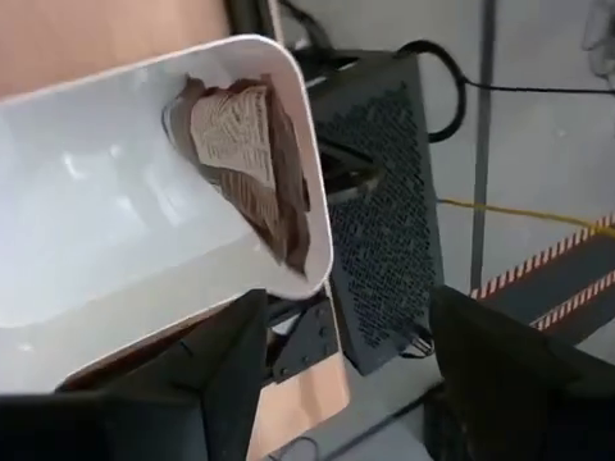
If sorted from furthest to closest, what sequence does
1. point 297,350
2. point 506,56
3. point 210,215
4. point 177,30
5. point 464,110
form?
point 506,56, point 464,110, point 297,350, point 210,215, point 177,30

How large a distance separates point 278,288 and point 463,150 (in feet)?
4.874

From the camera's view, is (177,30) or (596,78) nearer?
(177,30)

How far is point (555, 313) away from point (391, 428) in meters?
1.206

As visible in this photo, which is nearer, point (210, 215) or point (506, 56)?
point (210, 215)

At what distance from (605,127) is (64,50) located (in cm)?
233.0

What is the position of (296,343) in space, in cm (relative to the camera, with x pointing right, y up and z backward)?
(-0.9, -8.9, -32.5)

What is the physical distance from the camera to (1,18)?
18.7cm

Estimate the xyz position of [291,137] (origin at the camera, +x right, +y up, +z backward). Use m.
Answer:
(-0.008, 0.043, -0.194)

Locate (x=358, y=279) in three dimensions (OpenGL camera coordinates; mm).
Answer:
(92, -90, -756)

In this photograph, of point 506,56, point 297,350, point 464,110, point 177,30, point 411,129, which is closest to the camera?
point 177,30

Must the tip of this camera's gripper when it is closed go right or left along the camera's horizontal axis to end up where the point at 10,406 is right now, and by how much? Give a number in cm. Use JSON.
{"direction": "left", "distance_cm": 3.5}

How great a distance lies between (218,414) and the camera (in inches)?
3.03

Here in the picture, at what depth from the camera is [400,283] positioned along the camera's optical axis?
2.670 ft

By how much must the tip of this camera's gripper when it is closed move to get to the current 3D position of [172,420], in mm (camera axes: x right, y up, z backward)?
(-28, -7, 53)

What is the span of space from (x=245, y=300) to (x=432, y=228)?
74.0cm

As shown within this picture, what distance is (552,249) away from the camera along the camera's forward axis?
214.5cm

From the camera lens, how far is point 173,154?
245 millimetres

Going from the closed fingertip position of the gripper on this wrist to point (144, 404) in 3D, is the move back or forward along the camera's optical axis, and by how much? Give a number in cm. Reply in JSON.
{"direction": "back", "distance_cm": 6.1}

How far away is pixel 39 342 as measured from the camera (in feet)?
0.736

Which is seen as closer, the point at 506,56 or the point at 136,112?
the point at 136,112

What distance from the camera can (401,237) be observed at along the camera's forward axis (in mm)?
763

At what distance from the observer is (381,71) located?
60.8cm

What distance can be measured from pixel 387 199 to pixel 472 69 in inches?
38.12

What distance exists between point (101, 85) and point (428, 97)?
128.2 centimetres

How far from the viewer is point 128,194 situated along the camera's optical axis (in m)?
0.241

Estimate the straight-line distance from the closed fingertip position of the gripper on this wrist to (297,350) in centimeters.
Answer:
23.4
